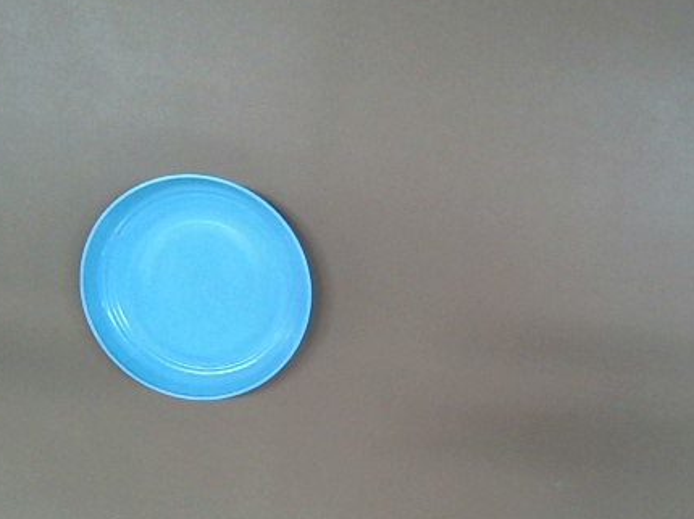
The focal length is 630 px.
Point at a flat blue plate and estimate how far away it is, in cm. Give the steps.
Position in the image: (197, 287)
Opposite edges: (85, 243), (306, 331)
Size in pixels = √((306 - 85)² + (331 - 243)²) = 238 px
Actual size ≈ 20.1 cm
Distance = focal length × actual size / size in pixels = 630 × 20.1 / 238 = 53.2 cm
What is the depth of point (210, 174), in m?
0.540
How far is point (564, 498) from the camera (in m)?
0.616
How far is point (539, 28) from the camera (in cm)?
52.2
